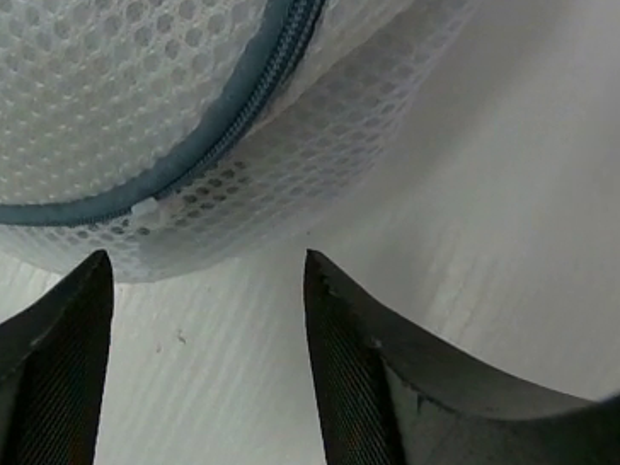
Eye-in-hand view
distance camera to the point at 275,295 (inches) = 8.1
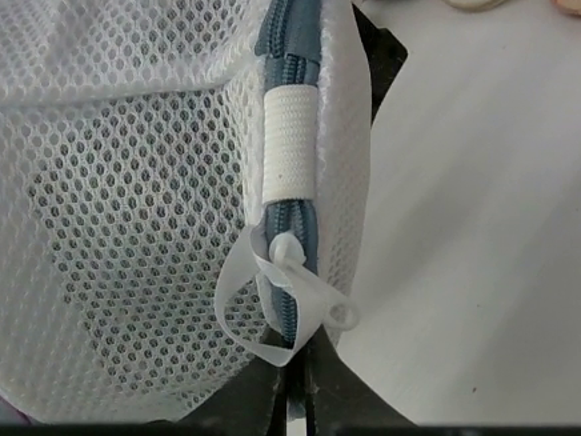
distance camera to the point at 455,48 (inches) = 23.0
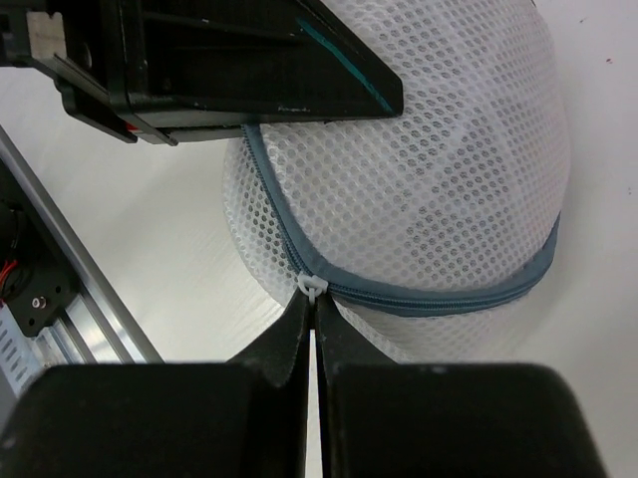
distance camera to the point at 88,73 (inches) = 3.7
